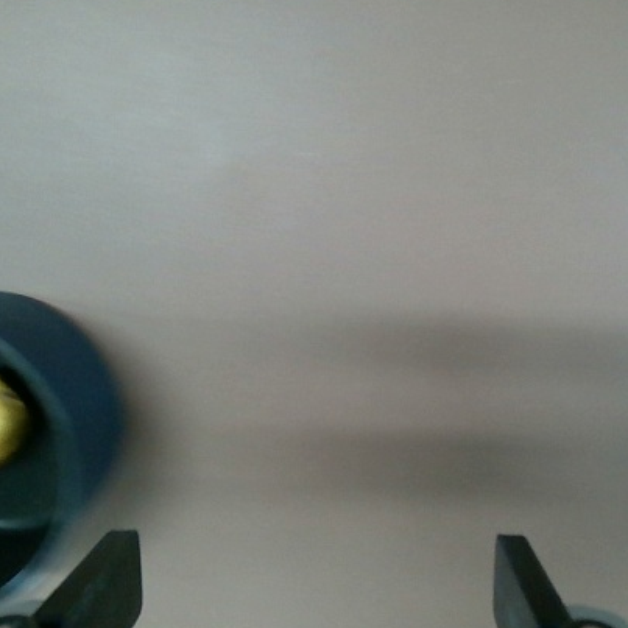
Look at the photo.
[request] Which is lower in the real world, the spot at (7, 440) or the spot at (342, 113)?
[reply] spot at (342, 113)
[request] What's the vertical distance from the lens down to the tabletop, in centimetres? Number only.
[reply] 36.8
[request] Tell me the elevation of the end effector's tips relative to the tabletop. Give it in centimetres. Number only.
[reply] 21.6
